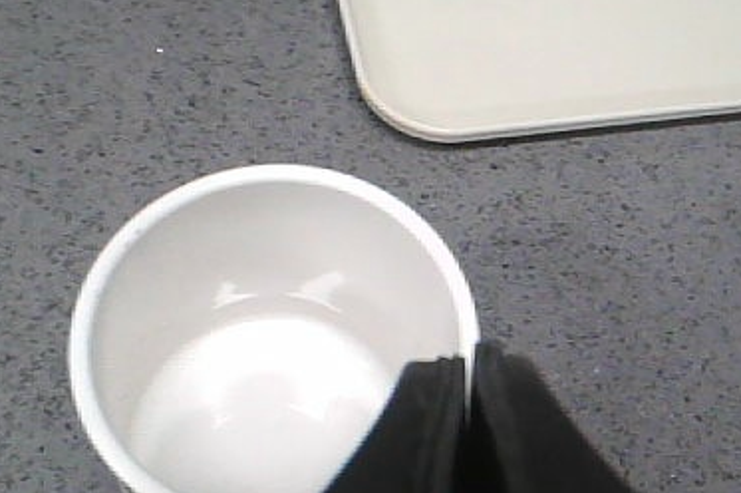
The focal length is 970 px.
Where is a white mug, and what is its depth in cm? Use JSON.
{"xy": [251, 317], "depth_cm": 31.1}
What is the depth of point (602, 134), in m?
0.39
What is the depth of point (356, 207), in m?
0.26
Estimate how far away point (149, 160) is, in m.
0.35
